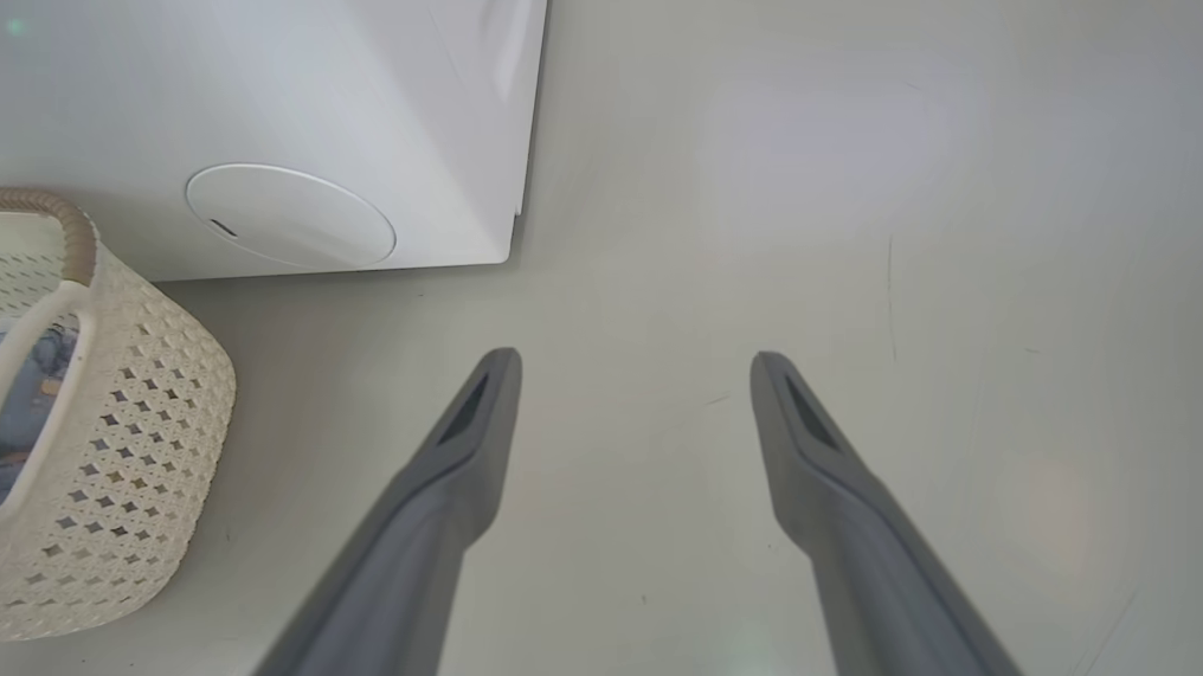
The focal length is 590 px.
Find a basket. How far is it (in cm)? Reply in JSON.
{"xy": [40, 566], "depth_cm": 23.7}
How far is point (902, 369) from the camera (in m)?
0.32
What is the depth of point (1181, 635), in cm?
25.0
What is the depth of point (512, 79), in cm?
38.2
